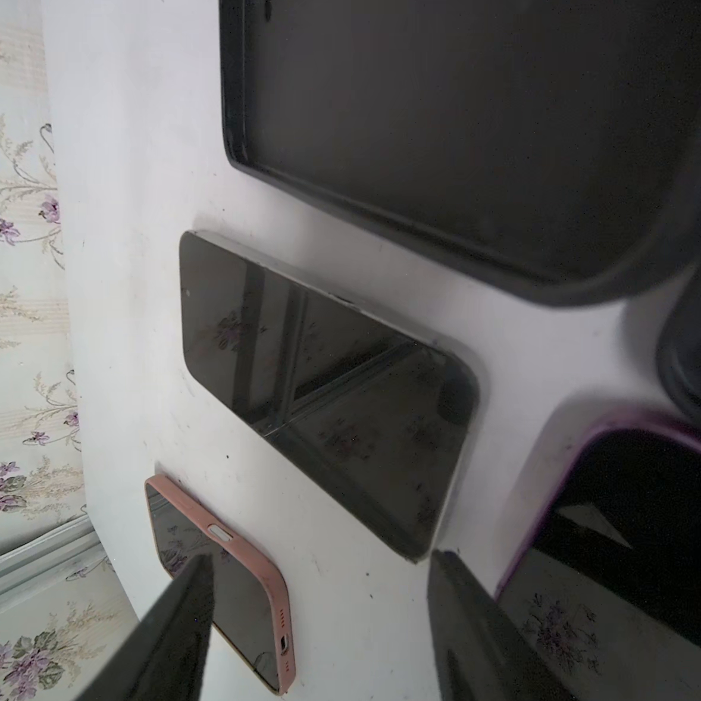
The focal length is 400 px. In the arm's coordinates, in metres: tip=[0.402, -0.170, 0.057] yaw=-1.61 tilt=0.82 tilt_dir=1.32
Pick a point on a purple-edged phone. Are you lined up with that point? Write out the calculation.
Purple-edged phone: pixel (688, 550)
Where the gripper would land, going straight down: (419, 495)
Error right in the picture ≈ 0.057 m
Error up in the picture ≈ 0.020 m (as if seen from straight overhead; perspective puts the point's pixel below the landing spot)
Picture right, in the arm's axes = (cos(yaw), sin(yaw)) = (cos(-1.61), sin(-1.61)) = (-0.039, -0.999)
Picture up, in the arm's axes = (-sin(yaw), cos(yaw)) = (0.999, -0.039)
Move = error right × picture right + error up × picture up = 0.057 × (-0.039, -0.999) + 0.020 × (0.999, -0.039) = (0.018, -0.058) m
Goal = tip + move = (0.402, -0.170) + (0.018, -0.058) = (0.420, -0.228) m
Length of the move = √(0.018² + (-0.058)²) = 0.061 m
Lined up (within 0.02 m)? 0.061 ≥ 0.02, so no
